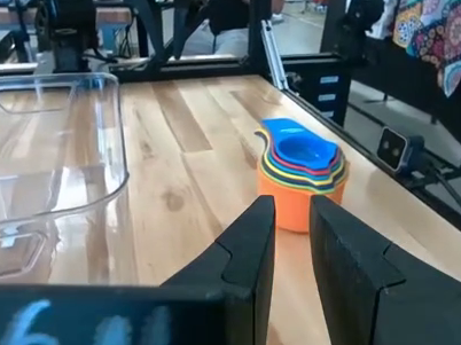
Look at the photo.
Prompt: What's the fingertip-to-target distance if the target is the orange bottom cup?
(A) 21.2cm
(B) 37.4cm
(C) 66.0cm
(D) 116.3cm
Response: A

